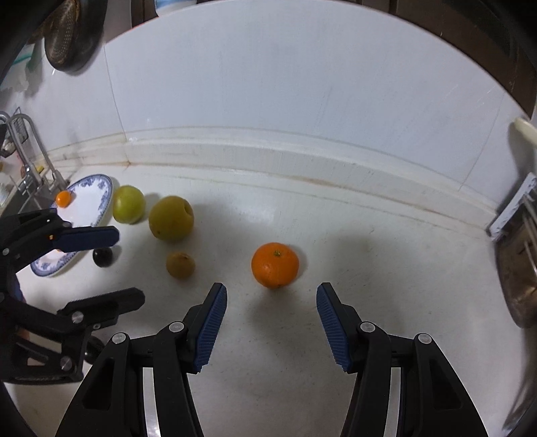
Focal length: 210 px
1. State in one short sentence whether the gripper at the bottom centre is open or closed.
The gripper is open.
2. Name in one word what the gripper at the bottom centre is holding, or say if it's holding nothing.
Nothing
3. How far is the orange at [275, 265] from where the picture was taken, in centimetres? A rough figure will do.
16
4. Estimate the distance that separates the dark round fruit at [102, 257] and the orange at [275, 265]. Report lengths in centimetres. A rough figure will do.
19
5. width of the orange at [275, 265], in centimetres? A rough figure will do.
4
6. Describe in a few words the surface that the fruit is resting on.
A white kitchen countertop
